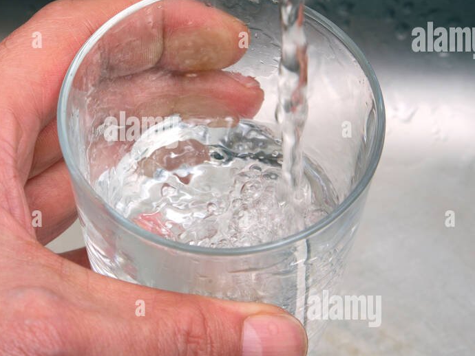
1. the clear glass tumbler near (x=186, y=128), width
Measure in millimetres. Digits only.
91
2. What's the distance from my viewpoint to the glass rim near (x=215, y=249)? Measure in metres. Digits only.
0.281
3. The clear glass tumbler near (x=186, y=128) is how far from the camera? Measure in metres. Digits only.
0.363
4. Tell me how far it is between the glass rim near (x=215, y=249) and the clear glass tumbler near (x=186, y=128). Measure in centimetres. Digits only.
8.7
